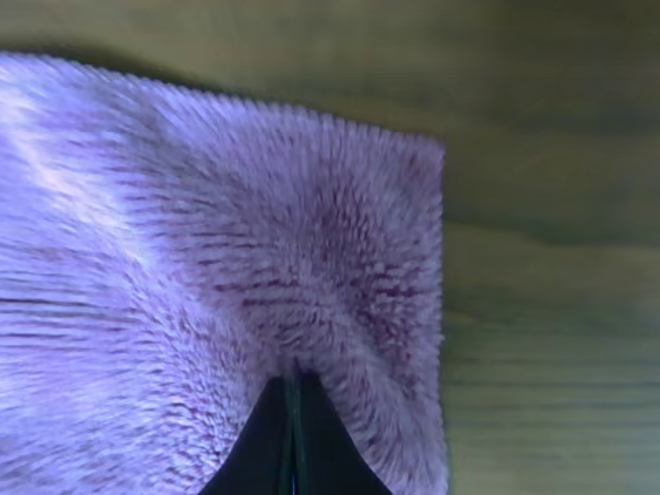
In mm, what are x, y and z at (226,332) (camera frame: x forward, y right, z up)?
(105, -25, -20)

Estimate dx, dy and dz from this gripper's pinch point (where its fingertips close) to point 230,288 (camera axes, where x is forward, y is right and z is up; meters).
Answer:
(0.009, -0.014, 0.025)

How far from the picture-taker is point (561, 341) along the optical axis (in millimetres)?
113

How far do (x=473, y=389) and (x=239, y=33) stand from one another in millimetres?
102

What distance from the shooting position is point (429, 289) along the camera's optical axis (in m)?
0.109

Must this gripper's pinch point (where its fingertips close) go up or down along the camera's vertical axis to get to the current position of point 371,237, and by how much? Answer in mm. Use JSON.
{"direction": "up", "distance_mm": 37}

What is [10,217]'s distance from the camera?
0.101m

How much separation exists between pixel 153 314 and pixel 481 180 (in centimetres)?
8.4

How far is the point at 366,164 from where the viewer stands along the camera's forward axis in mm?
105

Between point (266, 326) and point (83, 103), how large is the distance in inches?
2.65

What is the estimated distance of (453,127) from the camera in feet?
0.347

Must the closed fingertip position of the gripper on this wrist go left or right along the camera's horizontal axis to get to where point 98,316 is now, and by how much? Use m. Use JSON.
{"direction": "left", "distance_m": 0.048}

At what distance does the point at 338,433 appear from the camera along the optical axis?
2.67 inches

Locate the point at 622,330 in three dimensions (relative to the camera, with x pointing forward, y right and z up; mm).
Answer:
(113, 69, -20)

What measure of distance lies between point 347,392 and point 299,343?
0.017 m

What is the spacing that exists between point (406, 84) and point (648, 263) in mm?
71

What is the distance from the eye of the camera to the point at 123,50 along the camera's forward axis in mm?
100

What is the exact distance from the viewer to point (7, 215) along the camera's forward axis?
10.1 centimetres

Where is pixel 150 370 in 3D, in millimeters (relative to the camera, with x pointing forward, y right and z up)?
(106, -44, -30)

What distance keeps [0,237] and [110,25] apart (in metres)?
0.058

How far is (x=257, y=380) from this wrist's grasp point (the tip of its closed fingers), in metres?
0.015

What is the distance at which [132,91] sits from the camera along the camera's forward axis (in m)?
0.099
